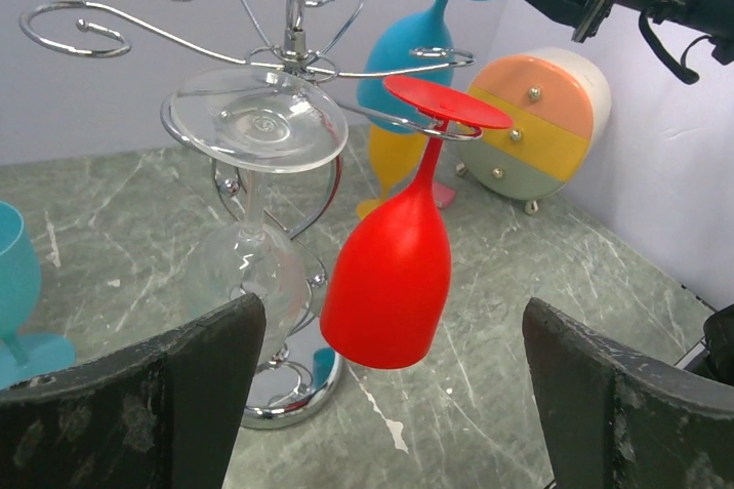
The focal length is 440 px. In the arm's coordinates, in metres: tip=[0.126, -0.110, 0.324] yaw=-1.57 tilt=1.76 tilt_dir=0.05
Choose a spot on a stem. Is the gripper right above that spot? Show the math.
Stem: pixel (10, 340)
Going straight down, the gripper lands: below the picture
Offset right in the picture: about -0.276 m
Offset up in the picture: about 0.133 m
Picture right, in the arm's axes = (cos(yaw), sin(yaw)) = (cos(-1.57), sin(-1.57)) = (0.001, -1.000)
Picture up, in the arm's axes = (-sin(yaw), cos(yaw)) = (1.000, 0.001)
Move = offset right * picture right + offset up * picture up = -0.276 * (0.001, -1.000) + 0.133 * (1.000, 0.001) = (0.133, 0.276) m
Goal = tip + move = (0.126, -0.110) + (0.133, 0.276) = (0.259, 0.166) m
Length of the move = sqrt(0.133^2 + 0.276^2) = 0.306 m
Lined up (within 0.02 m)? 0.306 >= 0.02, so no
